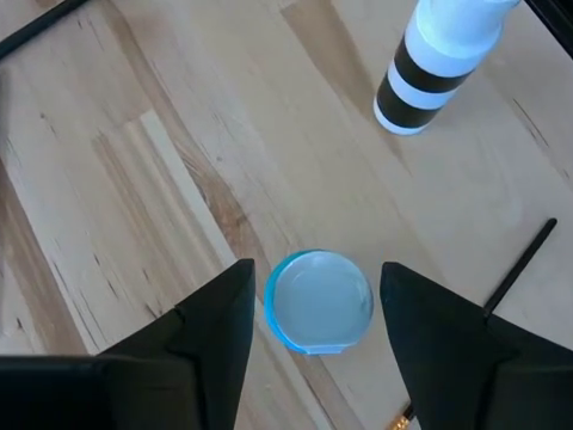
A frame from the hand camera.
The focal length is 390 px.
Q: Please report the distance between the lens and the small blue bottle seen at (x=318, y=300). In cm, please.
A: Relative to the camera, the small blue bottle seen at (x=318, y=300) sits at a depth of 10.3 centimetres.
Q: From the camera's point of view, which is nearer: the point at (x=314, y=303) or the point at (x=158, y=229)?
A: Checking the point at (x=314, y=303) against the point at (x=158, y=229), the one with less depth is the point at (x=314, y=303).
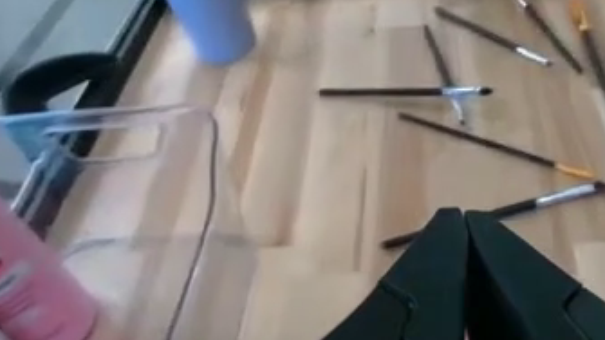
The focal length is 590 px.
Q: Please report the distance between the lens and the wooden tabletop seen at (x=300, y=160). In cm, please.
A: Relative to the camera, the wooden tabletop seen at (x=300, y=160) sits at a depth of 44.9 centimetres.
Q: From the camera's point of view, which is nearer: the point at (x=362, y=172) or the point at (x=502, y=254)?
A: Checking the point at (x=362, y=172) against the point at (x=502, y=254), the one with less depth is the point at (x=502, y=254).
